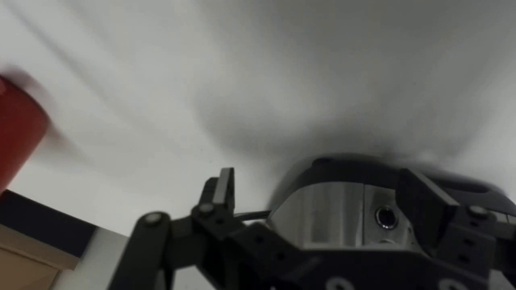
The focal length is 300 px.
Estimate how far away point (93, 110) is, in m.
0.194
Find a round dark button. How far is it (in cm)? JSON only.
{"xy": [385, 218], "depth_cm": 15.3}
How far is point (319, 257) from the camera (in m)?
0.085
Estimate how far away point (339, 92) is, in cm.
14.3
